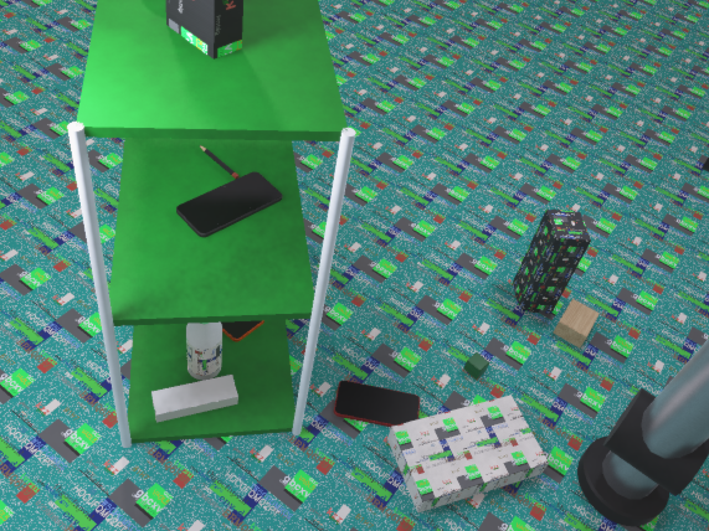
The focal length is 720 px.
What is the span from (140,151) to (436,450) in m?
0.661

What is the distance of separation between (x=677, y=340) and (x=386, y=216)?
2.106 feet

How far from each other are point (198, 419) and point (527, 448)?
53.3 cm

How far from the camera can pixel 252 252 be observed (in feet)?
3.339

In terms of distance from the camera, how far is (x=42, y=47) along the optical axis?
1791mm

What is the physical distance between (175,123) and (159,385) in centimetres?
61.5

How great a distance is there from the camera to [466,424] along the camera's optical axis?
120.2cm

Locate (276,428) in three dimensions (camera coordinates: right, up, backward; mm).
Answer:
(-126, -262, -1182)

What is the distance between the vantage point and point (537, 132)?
1858 millimetres

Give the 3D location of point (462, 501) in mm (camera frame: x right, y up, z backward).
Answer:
(171, -372, -1159)

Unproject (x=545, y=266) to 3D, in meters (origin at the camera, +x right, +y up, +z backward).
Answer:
(0.355, -0.001, -1.337)

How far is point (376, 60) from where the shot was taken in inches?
77.79

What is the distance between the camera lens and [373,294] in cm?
141.4

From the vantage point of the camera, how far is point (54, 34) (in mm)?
1837

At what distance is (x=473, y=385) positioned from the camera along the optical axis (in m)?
1.308

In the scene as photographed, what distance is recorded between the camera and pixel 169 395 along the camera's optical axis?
3.830 feet

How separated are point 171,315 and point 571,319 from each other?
0.801 m

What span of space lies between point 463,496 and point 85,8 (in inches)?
62.93
